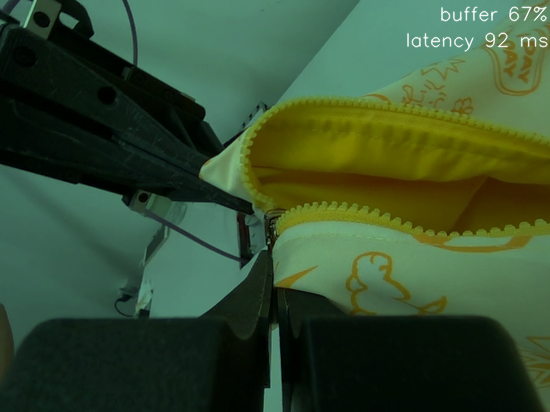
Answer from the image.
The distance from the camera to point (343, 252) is 9.8 centimetres.
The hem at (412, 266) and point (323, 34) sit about 79.4 centimetres from each other.
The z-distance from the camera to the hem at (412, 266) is 9.2 centimetres.
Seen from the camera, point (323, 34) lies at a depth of 76.5 centimetres.
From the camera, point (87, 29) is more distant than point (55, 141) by 2.7 centimetres.
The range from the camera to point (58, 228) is 101.8 centimetres.
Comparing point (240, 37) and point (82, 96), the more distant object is point (240, 37).
